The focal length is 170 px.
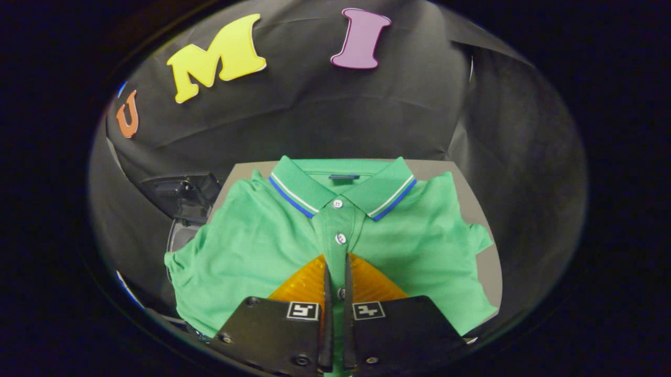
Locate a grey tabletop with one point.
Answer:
(472, 204)

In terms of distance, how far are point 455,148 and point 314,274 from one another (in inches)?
24.79

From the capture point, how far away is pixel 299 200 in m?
0.17

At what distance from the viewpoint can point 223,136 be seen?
47.9cm

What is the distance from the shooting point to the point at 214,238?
5.83 inches

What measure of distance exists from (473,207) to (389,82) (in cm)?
46.1

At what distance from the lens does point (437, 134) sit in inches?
20.25

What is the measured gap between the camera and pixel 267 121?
1.570 ft

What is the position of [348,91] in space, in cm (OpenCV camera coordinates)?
(2.4, -34.8, 43.0)

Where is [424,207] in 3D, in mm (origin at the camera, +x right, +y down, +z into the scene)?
(90, 21, 164)

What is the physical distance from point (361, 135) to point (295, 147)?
9.37 inches

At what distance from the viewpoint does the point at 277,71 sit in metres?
0.34

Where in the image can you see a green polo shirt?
(251, 245)

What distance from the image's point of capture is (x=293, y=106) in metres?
0.46

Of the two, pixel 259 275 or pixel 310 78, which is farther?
pixel 310 78

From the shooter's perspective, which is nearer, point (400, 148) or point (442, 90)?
point (442, 90)

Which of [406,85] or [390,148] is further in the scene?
[390,148]

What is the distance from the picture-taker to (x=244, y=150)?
543 millimetres

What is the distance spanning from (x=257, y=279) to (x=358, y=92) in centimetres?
55.7
